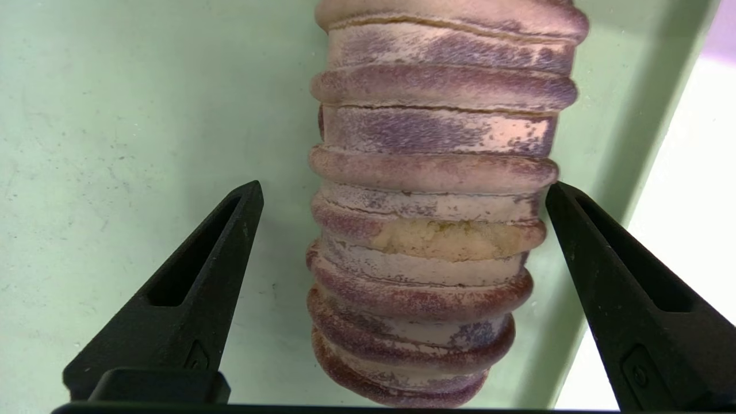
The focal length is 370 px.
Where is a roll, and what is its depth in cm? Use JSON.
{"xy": [437, 132], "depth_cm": 8.3}
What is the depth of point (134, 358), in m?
0.062
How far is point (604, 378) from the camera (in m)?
0.148
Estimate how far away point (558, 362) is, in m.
0.138
